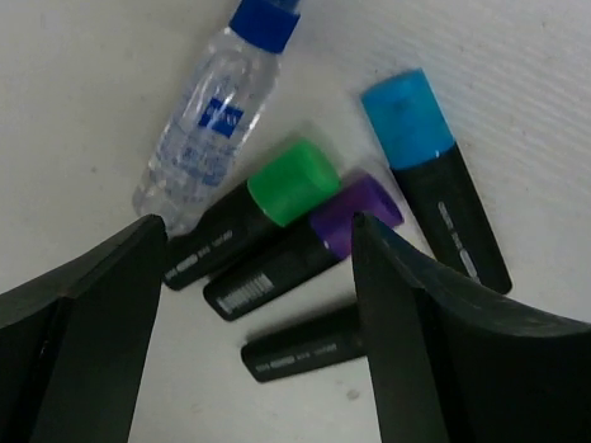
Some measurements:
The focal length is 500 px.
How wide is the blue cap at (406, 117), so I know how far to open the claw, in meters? About 0.025 m
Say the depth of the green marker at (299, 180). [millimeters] About 207 mm
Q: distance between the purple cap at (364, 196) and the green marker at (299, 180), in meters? About 0.027 m
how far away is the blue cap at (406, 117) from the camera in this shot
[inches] About 7.4 in
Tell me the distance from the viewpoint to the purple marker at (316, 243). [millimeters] About 216 mm
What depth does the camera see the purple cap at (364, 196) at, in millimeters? About 205 mm
